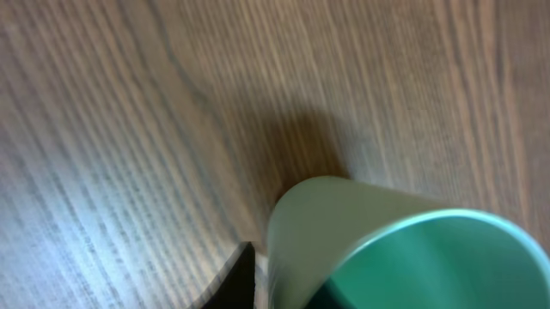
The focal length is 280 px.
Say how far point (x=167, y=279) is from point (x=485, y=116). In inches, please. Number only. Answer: 7.7
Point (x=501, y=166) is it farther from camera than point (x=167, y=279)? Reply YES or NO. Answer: YES
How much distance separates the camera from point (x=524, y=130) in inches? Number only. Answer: 6.5
